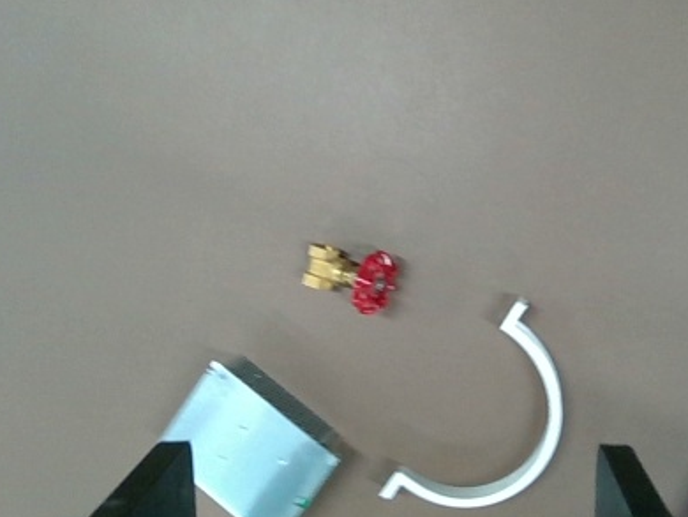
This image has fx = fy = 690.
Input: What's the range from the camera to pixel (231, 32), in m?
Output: It's about 0.594 m away.
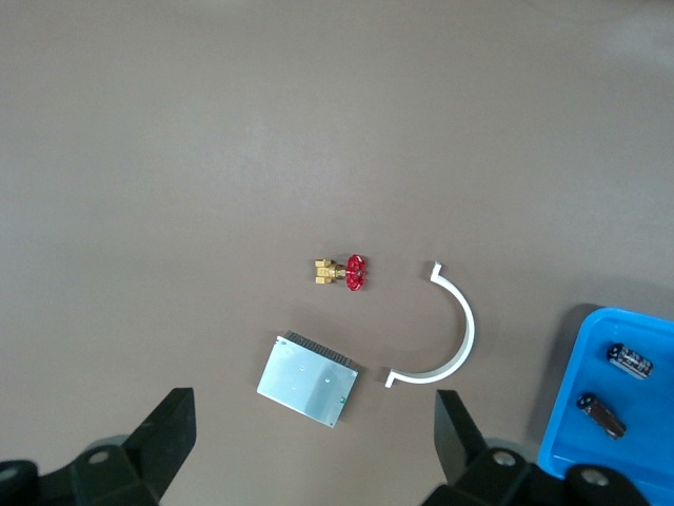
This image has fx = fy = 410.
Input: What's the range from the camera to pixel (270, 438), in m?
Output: It's about 0.668 m away.
